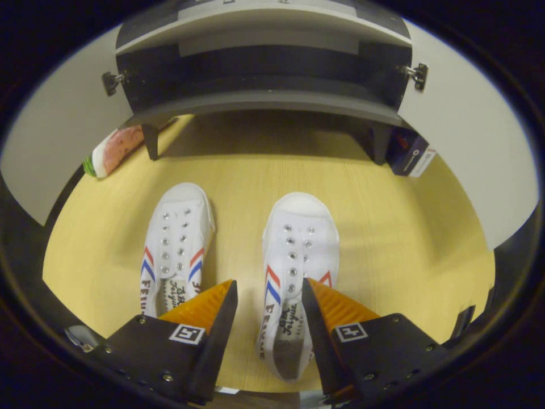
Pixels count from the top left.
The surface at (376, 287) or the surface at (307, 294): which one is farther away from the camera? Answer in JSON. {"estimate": "surface at (376, 287)"}
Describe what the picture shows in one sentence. A fisheye view from a gripper shows a pair of white sneakers with red and blue stripes on a pale wooden surface, in front of a dark rack with open shelves.
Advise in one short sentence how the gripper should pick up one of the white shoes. Grip the shoe gently by the edge of its opening and lift it slowly.
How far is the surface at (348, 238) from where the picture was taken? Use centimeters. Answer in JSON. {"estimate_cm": 21.0}
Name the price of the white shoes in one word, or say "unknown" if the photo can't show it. Unknown
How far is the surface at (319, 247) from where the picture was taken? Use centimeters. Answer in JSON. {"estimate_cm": 16.6}
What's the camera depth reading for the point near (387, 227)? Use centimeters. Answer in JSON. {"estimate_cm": 21.9}
